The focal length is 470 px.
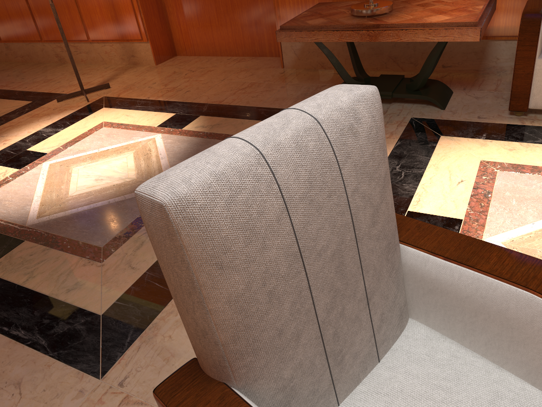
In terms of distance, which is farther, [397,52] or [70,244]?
[397,52]

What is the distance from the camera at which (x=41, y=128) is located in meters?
3.83

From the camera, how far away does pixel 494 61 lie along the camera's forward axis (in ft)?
11.3

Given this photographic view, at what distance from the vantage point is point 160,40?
5008 mm

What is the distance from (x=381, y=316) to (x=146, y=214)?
60 cm

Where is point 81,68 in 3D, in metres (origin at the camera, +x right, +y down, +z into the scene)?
(-2.17, -1.33, 5.36)

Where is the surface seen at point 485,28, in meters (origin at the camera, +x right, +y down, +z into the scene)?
(1.24, -0.90, 2.70)

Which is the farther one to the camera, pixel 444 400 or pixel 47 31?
pixel 47 31

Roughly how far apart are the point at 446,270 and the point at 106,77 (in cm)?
455

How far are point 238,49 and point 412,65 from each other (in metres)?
1.86

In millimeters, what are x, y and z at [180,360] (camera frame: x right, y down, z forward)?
(-315, 610, 1635)

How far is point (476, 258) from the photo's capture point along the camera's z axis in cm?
102

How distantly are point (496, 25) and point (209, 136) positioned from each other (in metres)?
2.15

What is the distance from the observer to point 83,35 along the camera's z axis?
521 centimetres

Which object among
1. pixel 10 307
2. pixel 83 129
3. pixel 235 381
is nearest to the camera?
pixel 235 381

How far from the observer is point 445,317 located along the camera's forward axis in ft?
3.63

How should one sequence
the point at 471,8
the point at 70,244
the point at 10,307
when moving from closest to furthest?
the point at 10,307
the point at 70,244
the point at 471,8

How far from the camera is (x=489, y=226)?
202 centimetres

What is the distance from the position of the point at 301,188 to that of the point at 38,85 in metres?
4.97

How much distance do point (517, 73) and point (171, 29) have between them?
360 cm

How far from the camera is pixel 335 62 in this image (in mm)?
3229

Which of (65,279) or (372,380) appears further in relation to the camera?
(65,279)

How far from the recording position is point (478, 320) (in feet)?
3.39
